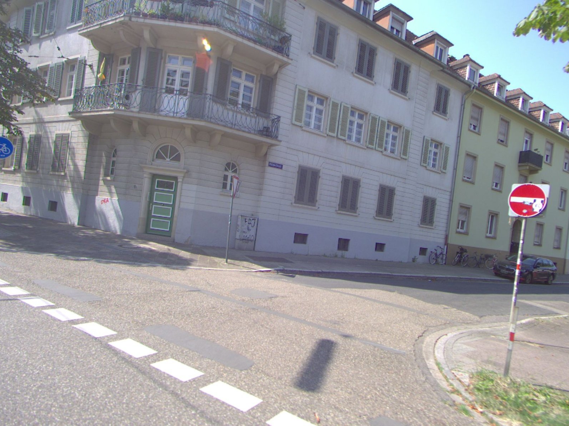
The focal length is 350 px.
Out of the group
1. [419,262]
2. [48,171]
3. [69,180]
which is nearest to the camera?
[69,180]

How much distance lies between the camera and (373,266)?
1559 centimetres

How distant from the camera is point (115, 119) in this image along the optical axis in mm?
13491

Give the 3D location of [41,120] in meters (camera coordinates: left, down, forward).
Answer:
(11.78, -4.32, 17.65)

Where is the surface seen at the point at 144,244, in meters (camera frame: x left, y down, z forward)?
(4.95, 1.07, 12.69)

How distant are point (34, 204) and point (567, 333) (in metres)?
20.9

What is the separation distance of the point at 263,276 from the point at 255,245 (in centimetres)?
462

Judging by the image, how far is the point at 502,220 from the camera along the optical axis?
81.9 feet

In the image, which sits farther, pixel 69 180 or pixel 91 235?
pixel 69 180

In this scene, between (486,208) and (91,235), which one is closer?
(91,235)

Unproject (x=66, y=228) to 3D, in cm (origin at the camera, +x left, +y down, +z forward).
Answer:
(872, 60, 1442)

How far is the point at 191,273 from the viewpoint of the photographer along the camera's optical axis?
359 inches

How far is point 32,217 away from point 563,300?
22.6 metres

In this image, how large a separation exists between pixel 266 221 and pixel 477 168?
16236mm

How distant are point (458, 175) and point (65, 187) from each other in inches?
858

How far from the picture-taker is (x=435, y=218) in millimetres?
21141

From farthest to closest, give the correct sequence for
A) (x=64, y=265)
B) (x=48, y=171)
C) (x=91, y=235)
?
(x=48, y=171) > (x=91, y=235) > (x=64, y=265)

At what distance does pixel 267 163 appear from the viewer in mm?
14949

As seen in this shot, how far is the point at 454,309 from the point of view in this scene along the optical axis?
27.9 feet

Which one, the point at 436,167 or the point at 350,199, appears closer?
the point at 350,199

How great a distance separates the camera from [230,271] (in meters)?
10.6

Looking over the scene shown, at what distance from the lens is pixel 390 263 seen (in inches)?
693

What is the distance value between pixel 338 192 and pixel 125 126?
9.56 metres
